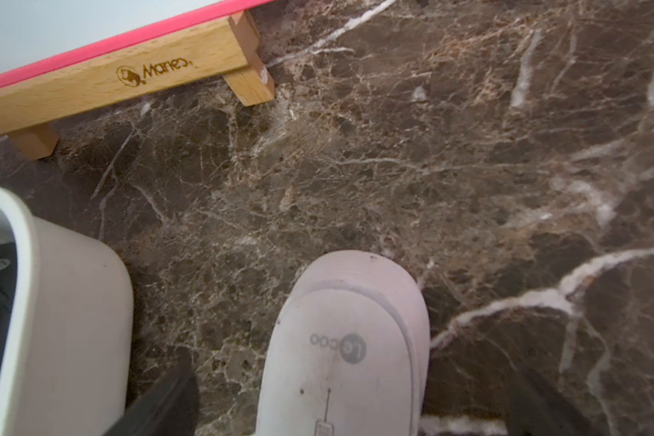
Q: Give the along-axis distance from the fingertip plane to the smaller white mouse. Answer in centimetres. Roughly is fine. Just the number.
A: 2
